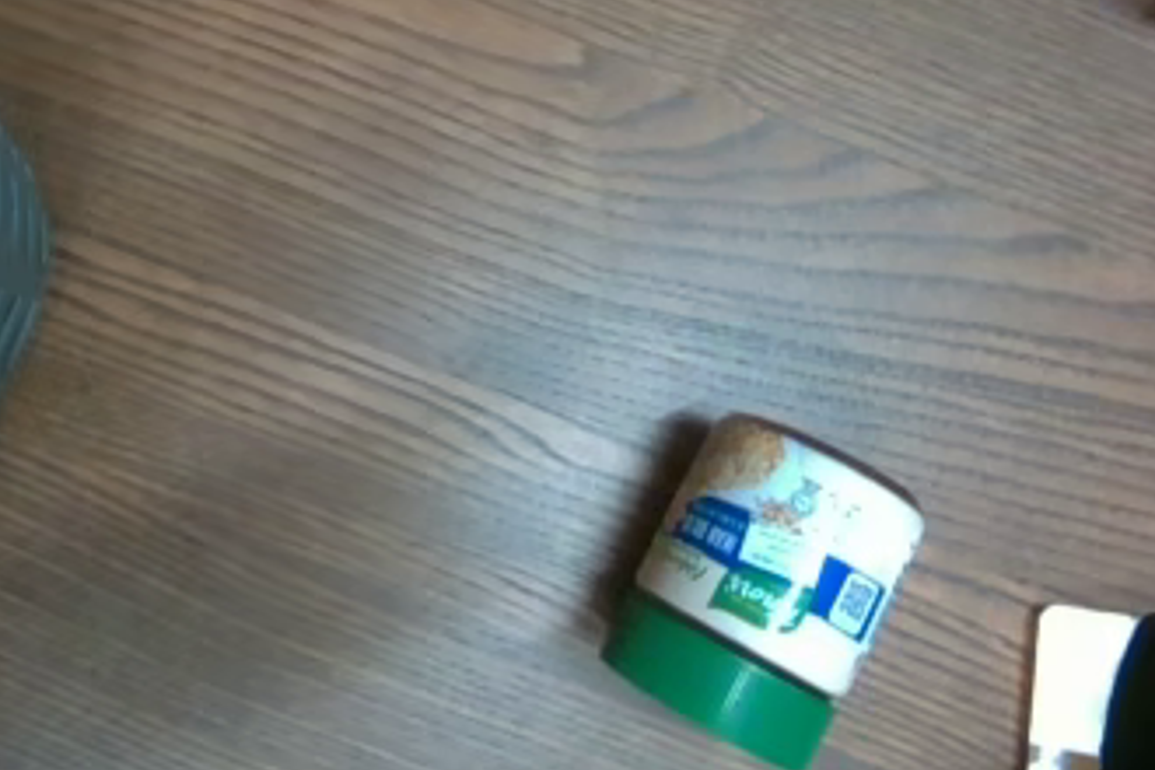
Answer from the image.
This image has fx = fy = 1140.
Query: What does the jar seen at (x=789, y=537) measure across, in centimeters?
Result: 6.2 centimeters.
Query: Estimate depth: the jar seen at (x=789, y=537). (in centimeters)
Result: 30.9 centimeters.
